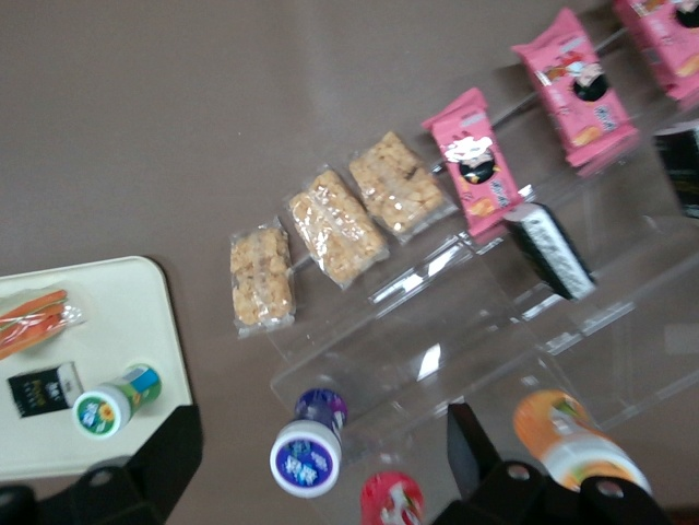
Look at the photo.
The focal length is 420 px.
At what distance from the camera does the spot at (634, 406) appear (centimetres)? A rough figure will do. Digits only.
46
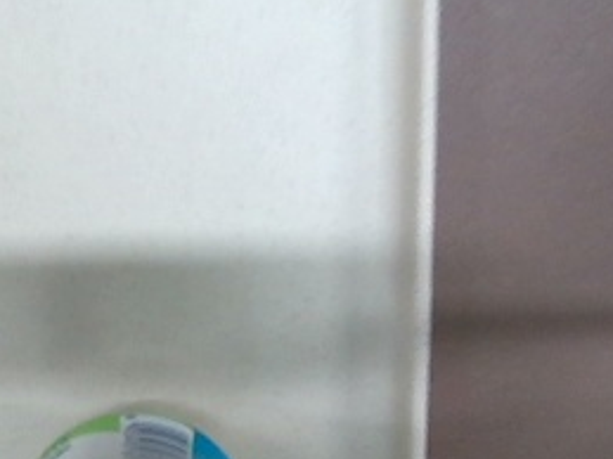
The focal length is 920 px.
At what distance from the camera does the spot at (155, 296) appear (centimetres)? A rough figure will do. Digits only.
21
